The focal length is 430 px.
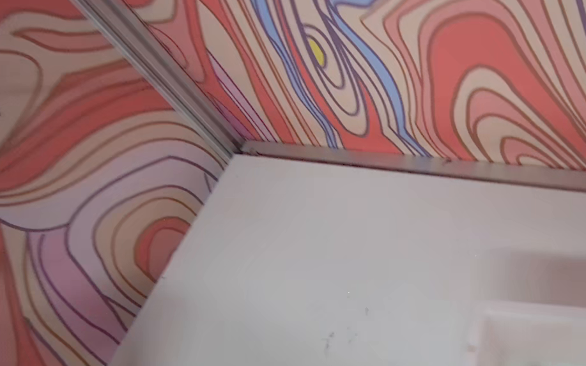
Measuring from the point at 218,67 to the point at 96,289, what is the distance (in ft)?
1.080

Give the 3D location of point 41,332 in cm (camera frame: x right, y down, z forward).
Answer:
(-31.2, 18.5, 60.8)

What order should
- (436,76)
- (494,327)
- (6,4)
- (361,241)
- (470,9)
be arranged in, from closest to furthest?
(494,327) < (470,9) < (436,76) < (361,241) < (6,4)

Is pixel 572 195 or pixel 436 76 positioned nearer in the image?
pixel 572 195

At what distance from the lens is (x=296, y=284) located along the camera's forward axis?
1.628 feet

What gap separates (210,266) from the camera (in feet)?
1.961

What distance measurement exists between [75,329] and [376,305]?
43.1cm

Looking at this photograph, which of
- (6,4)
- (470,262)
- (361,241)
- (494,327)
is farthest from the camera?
(6,4)

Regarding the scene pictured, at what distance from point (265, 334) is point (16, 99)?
381 mm

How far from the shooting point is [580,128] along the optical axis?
0.364 meters

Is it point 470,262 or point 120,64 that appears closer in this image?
point 470,262

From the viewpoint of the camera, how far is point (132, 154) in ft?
2.211

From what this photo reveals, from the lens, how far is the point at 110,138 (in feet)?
2.153

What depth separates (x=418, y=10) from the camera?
388 mm

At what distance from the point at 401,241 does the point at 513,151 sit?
152mm

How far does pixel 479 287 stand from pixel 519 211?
0.085 m

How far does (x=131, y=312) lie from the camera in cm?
68.1

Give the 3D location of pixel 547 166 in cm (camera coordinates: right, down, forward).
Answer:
(26.9, -1.8, 41.8)

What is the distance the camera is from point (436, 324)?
0.370 meters

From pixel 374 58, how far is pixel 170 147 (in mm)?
370

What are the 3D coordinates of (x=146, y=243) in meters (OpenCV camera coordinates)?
(-0.209, 0.090, 0.692)

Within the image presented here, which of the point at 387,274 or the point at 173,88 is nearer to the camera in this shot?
the point at 387,274

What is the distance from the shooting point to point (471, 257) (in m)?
0.389
